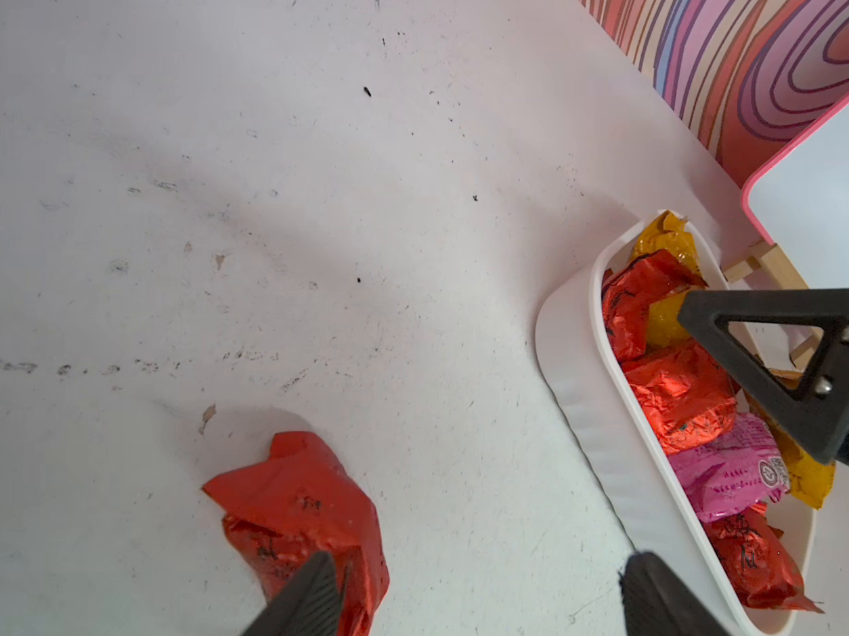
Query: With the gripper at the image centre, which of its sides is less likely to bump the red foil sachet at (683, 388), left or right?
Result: Left.
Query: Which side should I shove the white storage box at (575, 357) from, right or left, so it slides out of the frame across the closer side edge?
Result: Left.
